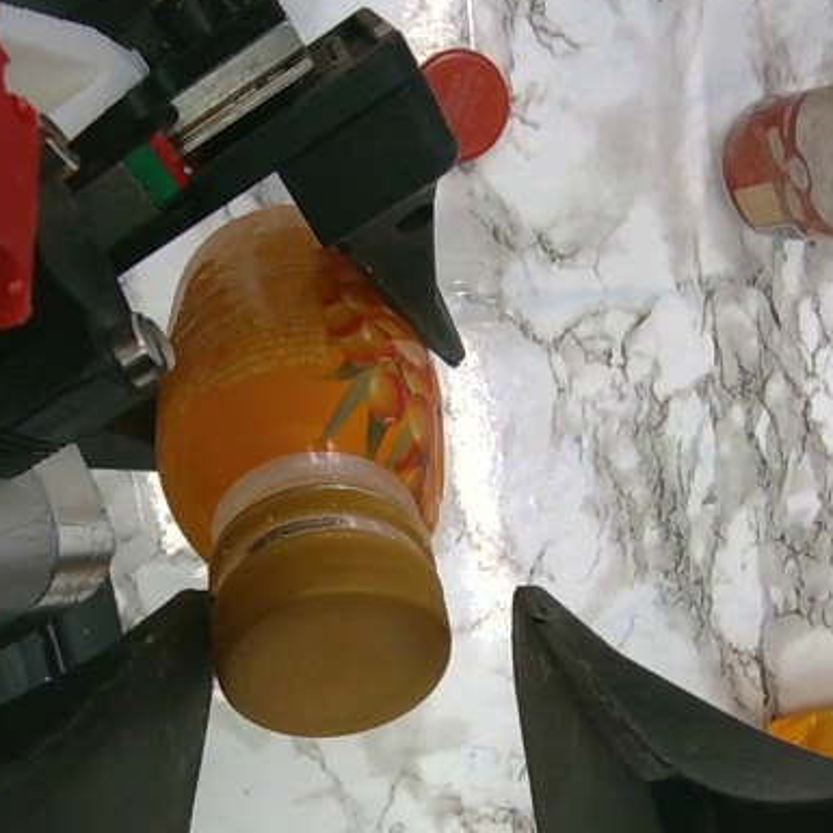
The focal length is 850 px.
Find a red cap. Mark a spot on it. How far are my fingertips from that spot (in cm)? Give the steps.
Where the fingertips would meet: at (362, 604), depth ≈ 14.9 cm
Red cap: at (466, 81), depth ≈ 31.8 cm
Ahead = object depth − fingertip depth = 31.8 − 14.9 = 16.9 cm
Right of the fingertips ≈ 3.2 cm
Down from the fingertips ≈ -17.4 cm
Distance = √(ahead² + right² + down²) = √(16.9² + 3.2² + (-17.4)²) = 24.5 cm
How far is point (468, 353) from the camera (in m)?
0.359
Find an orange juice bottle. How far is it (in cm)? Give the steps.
Location: (297, 422)
Edges: (163, 476), (442, 467)
Span in pixels = √((442 − 163)² + (476 − 467)²) = 279 px
Real span ≈ 5.5 cm
Distance from the camera = focal length × real span / span in pixels = 850 × 5.5 / 279 = 16.8 cm
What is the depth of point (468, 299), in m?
0.352
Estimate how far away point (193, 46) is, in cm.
10.3
